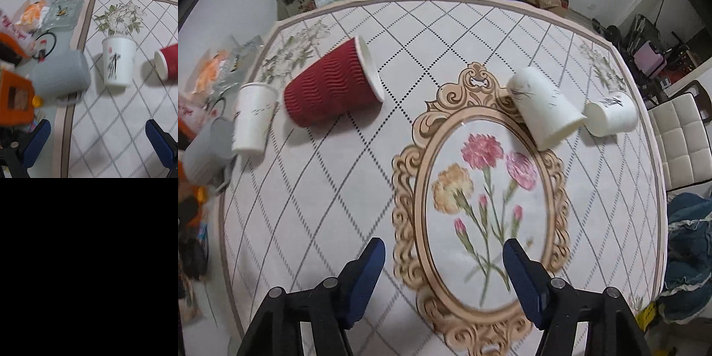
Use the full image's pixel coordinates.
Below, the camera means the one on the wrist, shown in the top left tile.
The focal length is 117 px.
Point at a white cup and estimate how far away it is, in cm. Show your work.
Location: (118, 61)
Edge pixels: (102, 59), (133, 62)
Span in pixels = √((133 − 102)² + (62 − 59)²) = 31 px
Real span ≈ 5.7 cm
Distance = focal length × real span ÷ span in pixels = 117 × 5.7 ÷ 31 = 21.5 cm
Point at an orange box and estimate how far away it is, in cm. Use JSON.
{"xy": [14, 97], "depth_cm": 21.2}
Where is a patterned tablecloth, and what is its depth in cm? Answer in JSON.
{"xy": [134, 128], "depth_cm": 22.0}
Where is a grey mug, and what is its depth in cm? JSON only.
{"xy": [60, 76], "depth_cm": 19.3}
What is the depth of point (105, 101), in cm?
24.4
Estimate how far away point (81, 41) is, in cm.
28.8
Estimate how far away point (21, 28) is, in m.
0.309
